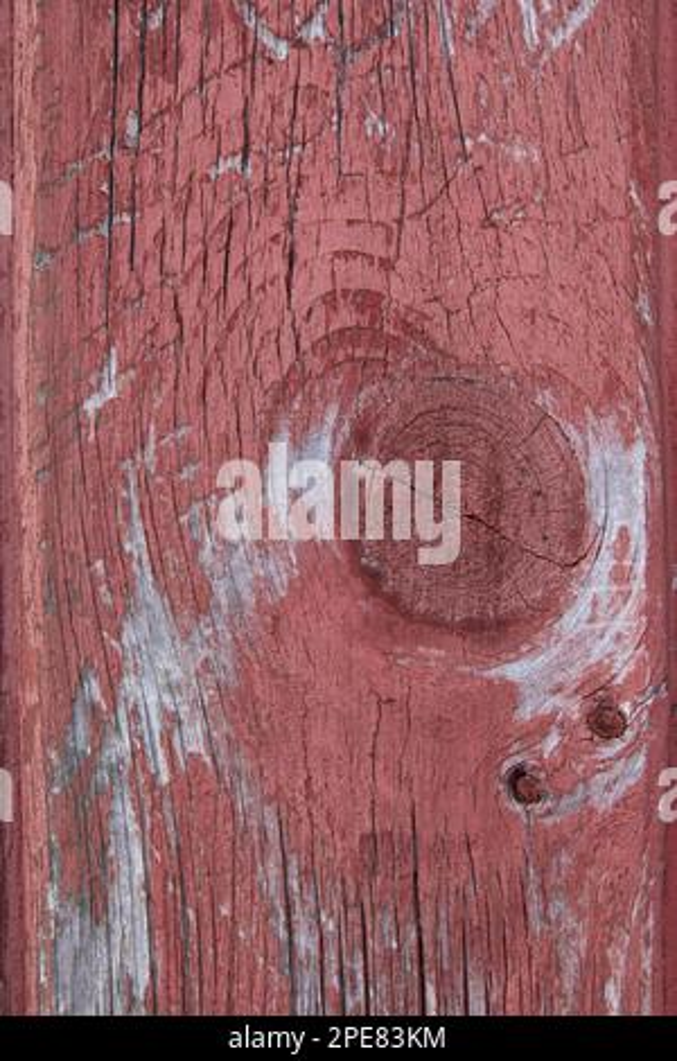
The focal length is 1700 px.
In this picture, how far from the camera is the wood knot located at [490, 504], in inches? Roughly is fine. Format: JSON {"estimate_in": 13}
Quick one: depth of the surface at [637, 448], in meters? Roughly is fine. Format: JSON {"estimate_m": 0.34}
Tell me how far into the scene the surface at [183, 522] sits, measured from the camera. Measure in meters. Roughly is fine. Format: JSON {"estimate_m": 0.34}
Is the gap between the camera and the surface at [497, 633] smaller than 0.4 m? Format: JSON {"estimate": true}
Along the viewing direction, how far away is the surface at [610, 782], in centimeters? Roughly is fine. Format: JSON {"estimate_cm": 33}
